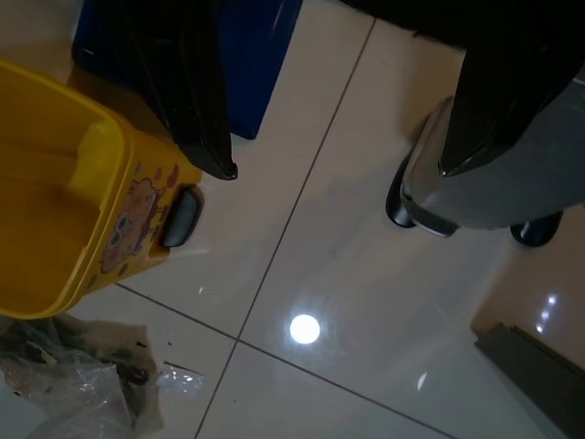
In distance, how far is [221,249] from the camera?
0.68 meters

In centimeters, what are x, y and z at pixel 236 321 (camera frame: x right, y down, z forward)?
(-9.4, 17.1, 68.3)

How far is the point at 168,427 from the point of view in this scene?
699 millimetres

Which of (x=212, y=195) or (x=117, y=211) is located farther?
(x=212, y=195)

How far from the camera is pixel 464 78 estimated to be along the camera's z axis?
9.4 cm

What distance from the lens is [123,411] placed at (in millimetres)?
622

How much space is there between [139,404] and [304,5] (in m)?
0.72

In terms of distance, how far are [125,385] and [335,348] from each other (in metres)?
0.35

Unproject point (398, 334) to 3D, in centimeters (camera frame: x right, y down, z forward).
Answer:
(17.4, 18.8, 65.6)

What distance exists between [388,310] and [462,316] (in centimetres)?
12.0

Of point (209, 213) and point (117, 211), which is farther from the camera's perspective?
point (209, 213)

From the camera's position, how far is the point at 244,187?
0.67 meters

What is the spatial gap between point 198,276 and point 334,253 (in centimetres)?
23.2

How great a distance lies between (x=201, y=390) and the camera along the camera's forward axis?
692 mm

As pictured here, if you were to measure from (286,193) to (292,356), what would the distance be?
27.4cm

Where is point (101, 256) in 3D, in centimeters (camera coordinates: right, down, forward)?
(-20.8, 4.1, 44.3)

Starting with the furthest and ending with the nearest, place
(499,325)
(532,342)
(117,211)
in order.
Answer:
(499,325), (532,342), (117,211)

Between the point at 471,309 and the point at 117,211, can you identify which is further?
the point at 471,309

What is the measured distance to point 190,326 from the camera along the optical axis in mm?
691

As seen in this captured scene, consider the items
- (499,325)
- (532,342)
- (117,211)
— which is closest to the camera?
(117,211)

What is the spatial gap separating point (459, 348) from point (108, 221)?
55.5 centimetres

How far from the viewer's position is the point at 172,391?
2.285ft

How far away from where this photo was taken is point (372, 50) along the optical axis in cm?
64.2
